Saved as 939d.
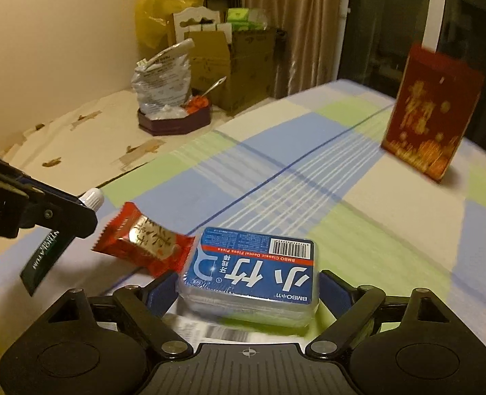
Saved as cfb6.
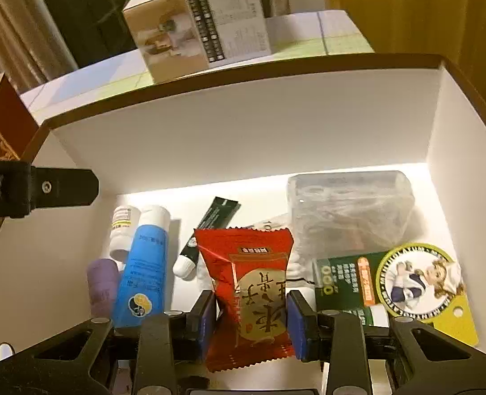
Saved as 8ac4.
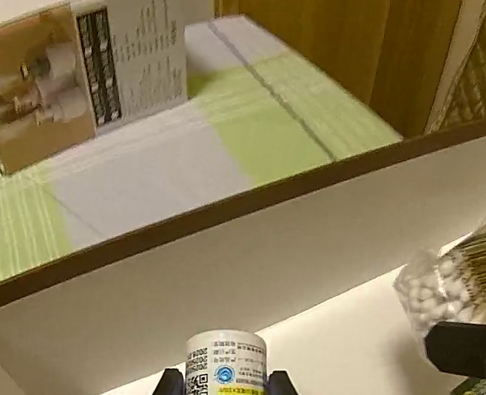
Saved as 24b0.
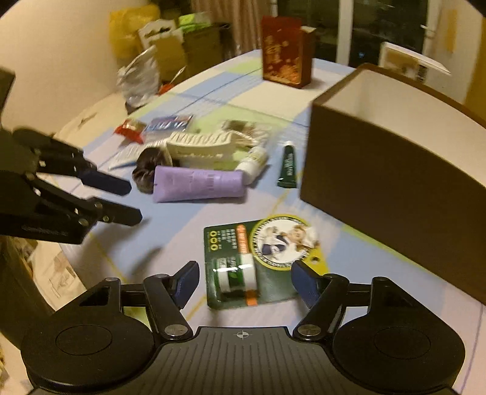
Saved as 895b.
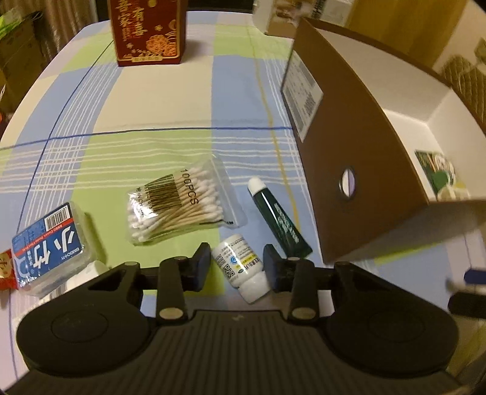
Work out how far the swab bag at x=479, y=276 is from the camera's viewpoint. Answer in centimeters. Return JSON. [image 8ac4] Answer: {"estimate_cm": 17.0}
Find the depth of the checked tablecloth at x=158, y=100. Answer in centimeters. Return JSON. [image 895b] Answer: {"estimate_cm": 25.7}
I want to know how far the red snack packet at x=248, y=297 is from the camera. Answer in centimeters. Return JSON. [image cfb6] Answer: {"estimate_cm": 12.5}
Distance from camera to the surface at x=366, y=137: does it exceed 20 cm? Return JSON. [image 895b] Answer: {"estimate": false}
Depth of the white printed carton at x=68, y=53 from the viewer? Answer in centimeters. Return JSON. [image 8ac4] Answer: {"estimate_cm": 34.9}
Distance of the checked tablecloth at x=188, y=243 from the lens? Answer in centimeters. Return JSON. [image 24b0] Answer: {"estimate_cm": 22.9}
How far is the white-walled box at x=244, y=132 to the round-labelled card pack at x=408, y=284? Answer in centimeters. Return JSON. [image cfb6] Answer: {"estimate_cm": 17.4}
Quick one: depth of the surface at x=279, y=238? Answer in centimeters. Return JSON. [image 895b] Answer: {"estimate_cm": 18.4}
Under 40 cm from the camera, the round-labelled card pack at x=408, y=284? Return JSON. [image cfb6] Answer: {"estimate": true}
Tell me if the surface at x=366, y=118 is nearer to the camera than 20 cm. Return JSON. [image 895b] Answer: {"estimate": true}
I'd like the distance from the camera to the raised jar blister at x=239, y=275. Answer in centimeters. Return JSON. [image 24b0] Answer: {"estimate_cm": 17.4}
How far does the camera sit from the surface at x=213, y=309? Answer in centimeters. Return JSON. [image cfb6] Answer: {"estimate_cm": 12.3}
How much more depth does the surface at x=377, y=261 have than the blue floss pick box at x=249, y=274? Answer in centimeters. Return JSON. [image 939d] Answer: {"estimate_cm": 6.6}
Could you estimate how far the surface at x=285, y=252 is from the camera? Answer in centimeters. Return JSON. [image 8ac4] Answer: {"estimate_cm": 24.2}
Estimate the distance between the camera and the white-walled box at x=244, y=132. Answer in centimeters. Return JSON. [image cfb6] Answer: {"estimate_cm": 27.1}
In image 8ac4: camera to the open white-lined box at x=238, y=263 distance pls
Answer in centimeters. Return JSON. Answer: {"estimate_cm": 23.1}
